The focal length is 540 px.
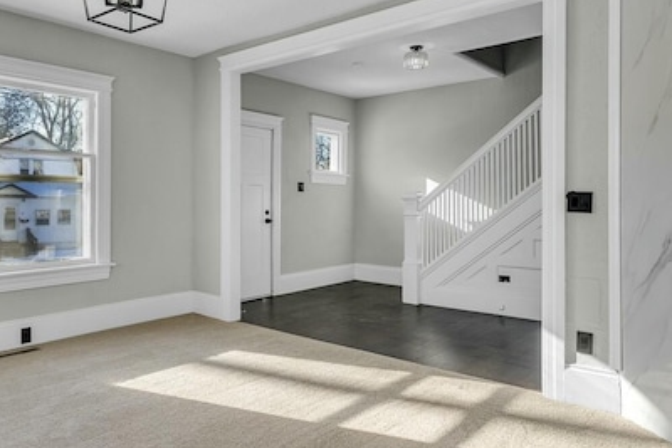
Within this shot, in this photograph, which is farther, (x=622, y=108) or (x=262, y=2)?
(x=262, y=2)

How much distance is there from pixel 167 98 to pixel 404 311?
128 inches

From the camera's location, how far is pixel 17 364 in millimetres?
3494

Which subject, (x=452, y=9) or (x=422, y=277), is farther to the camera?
(x=422, y=277)

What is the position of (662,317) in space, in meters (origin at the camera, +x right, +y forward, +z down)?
(1.56, 2.90, 0.45)

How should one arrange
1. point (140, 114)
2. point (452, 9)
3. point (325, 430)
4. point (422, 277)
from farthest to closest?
point (422, 277), point (140, 114), point (452, 9), point (325, 430)

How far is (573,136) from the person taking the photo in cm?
327

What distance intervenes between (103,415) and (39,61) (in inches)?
112

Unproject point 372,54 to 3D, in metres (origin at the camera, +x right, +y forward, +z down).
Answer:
(0.35, 5.54, -1.74)

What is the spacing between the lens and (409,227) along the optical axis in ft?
20.3

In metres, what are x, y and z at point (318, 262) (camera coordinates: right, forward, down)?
(-0.26, 7.29, 0.51)

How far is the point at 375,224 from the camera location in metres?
7.77

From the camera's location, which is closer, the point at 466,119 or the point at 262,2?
the point at 262,2

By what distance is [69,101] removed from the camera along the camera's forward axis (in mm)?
4274

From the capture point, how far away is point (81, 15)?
12.9 ft

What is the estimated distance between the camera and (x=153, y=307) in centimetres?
494

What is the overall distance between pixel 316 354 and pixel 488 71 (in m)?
4.08

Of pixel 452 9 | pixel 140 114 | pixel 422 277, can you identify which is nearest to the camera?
pixel 452 9

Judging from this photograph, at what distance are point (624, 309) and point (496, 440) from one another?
3.33 feet

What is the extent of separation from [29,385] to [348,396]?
1.97 meters

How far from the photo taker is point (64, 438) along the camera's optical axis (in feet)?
8.18

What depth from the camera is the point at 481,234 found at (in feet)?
18.9

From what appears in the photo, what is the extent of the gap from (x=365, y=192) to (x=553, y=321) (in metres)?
4.68
